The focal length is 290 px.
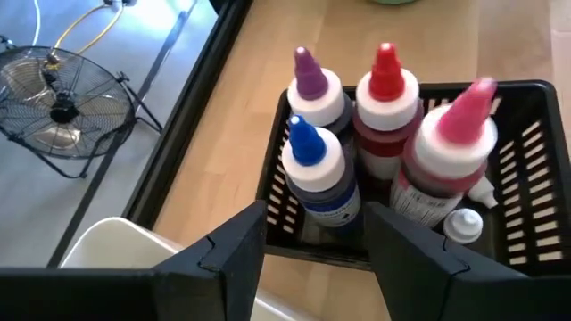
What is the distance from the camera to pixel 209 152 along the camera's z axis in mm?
271

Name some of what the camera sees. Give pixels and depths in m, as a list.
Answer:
- bottle basket (526, 134): 0.161 m

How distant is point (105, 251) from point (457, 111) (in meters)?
0.199

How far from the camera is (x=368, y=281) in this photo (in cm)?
18.7

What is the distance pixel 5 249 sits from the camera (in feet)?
4.912

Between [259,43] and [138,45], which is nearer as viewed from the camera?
[259,43]

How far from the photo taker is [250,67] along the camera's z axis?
0.303m

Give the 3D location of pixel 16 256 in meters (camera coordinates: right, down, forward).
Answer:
(-1.382, 0.473, 1.456)

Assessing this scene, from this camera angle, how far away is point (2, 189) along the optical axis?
1.713 metres

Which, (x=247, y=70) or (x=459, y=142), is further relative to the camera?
(x=247, y=70)

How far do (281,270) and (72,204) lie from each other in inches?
67.36

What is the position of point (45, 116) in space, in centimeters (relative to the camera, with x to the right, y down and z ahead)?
(-107.9, -21.0, 127.2)

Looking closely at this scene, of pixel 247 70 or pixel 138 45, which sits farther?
pixel 138 45

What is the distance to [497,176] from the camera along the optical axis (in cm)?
18.5

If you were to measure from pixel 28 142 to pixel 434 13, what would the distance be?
1699mm

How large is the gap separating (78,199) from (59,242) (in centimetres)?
22.5

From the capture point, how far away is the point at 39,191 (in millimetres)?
1609

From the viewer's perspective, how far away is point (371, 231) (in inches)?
3.83
